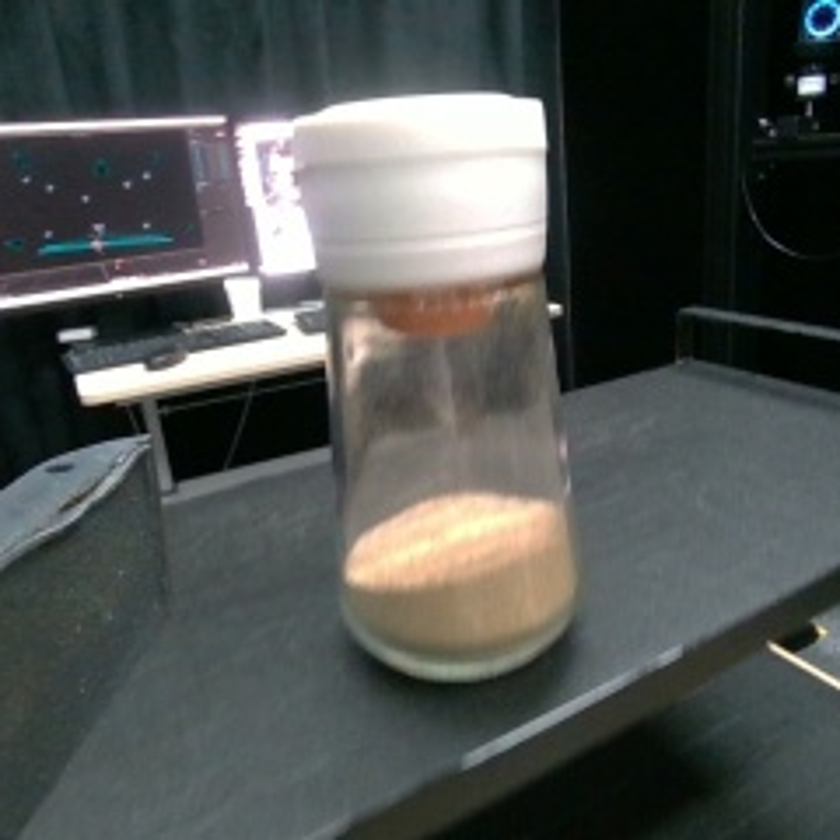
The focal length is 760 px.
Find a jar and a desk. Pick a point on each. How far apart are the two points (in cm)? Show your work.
Jar: pixel (453, 390), depth ≈ 16.6 cm
Desk: pixel (208, 365), depth ≈ 147.5 cm
Gap in the image plane ≈ 49.5 cm
Depth gap = 147.5 − 16.6 = 130.9 cm
Distance = √(gap in the image plane² + depth gap²) = √(49.5² + 130.9²) = 139.9 cm
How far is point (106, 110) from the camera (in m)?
1.679
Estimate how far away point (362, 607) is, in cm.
18.5
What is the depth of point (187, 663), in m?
0.207
